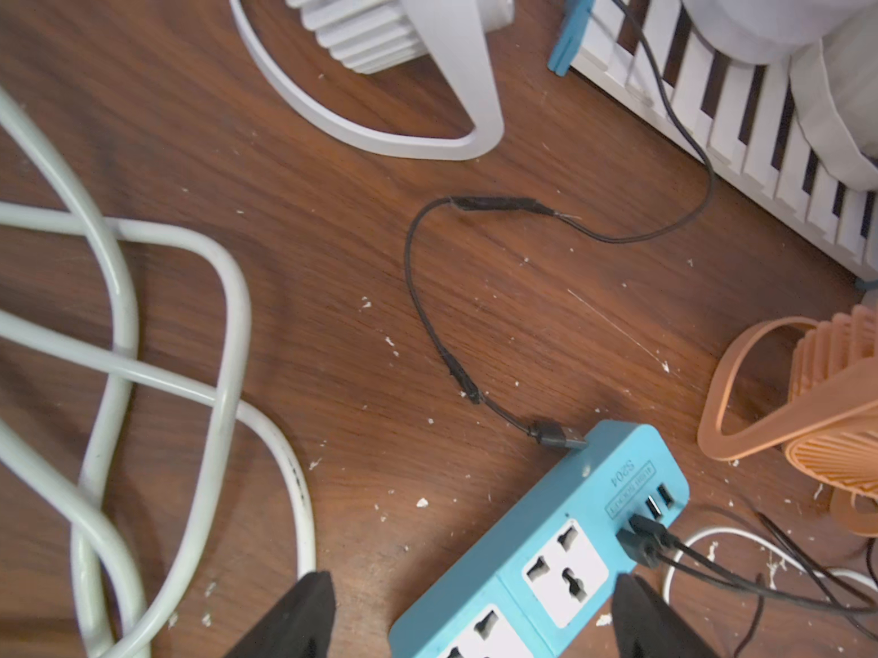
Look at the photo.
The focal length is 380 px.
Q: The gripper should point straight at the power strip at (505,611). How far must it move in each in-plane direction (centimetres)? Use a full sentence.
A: You point straight at the power strip after moving 1.6cm to the right and 7.8cm down.
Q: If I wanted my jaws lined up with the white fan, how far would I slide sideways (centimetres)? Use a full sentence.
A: Seen from the wrist camera, the white fan is offset from the fingertips by 3.6cm to the left.
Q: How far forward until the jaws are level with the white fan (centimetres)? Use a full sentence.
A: In the gripper's forward direction, the gap from the tips to the white fan measures 11.7cm.
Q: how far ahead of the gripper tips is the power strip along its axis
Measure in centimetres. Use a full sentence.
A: Ignoring sideways offset, the power strip is ahead of the fingertips along the gripper's axis by 3.6cm.
